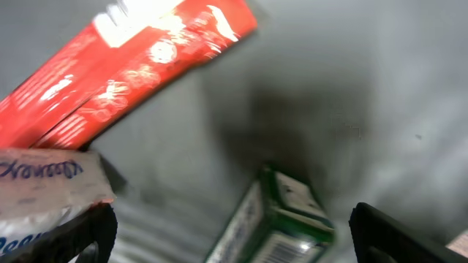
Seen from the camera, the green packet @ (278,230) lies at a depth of 7.7 cm.
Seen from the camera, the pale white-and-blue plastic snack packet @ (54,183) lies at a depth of 8.4 cm.
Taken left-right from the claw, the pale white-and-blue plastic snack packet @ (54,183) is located 6.4 cm to the left.
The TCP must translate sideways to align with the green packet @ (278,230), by 1.5 cm to the right.
